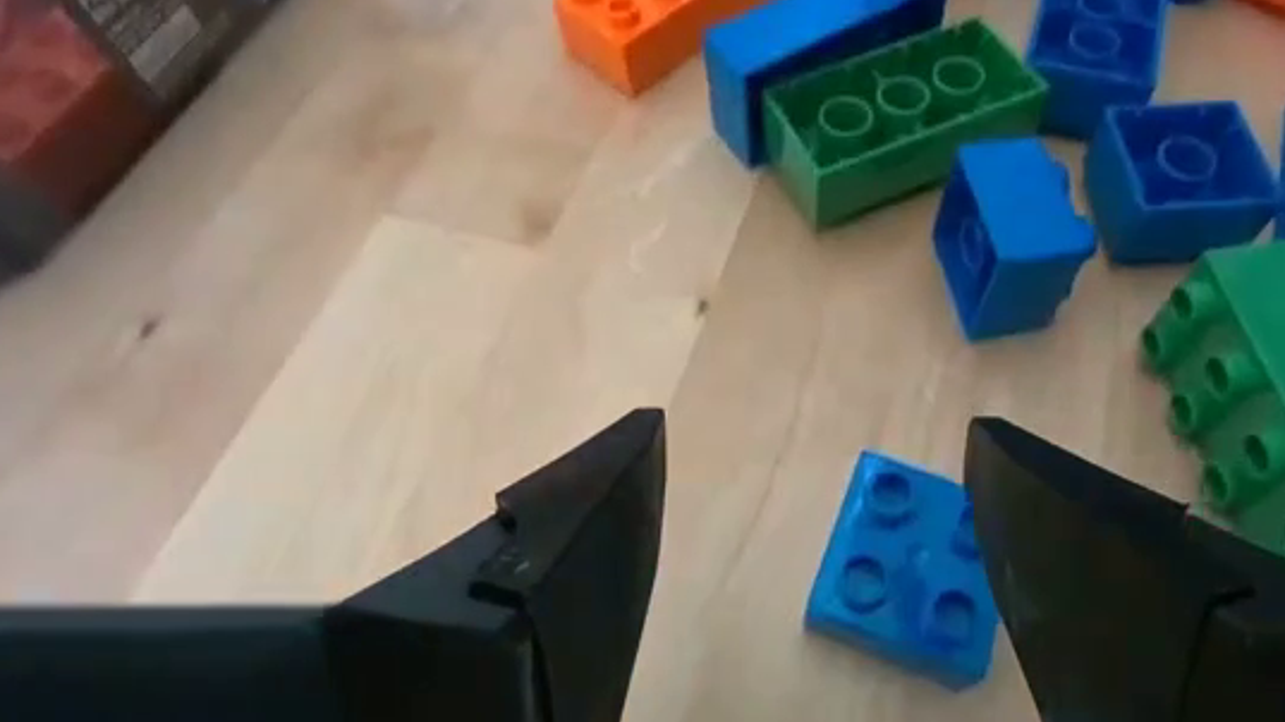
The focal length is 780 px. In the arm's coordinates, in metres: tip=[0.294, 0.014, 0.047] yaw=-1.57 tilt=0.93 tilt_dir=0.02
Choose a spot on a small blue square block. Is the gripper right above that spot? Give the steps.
Small blue square block: pixel (896, 570)
Spot straight below the gripper: (810, 564)
Error right in the picture ≈ 0.016 m
Error up in the picture ≈ -0.002 m
Picture right, in the arm's axes = (cos(yaw), sin(yaw)) = (cos(-1.57), sin(-1.57)) = (0.001, -1.000)
Picture up, in the arm's axes = (-sin(yaw), cos(yaw)) = (1.000, 0.001)
Move = error right · picture right + error up · picture up = 0.016 · (0.001, -1.000) + (-0.002) · (1.000, 0.001) = (-0.002, -0.016) m
Goal = tip + move = (0.294, 0.014) + (-0.002, -0.016) = (0.292, -0.002) m
Length of the move = √((-0.002)² + (-0.016)²) = 0.016 m
Lined up (within 0.02 m)? 0.016 < 0.02, so yes
